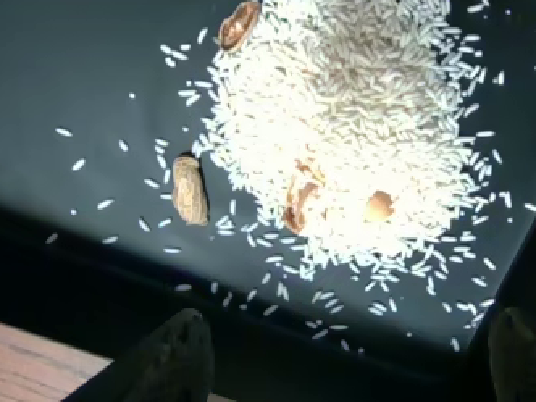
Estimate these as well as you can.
Required end-effector translation to the black tray at pixel column 36, row 5?

Move 115 mm left, 36 mm up and 125 mm forward.

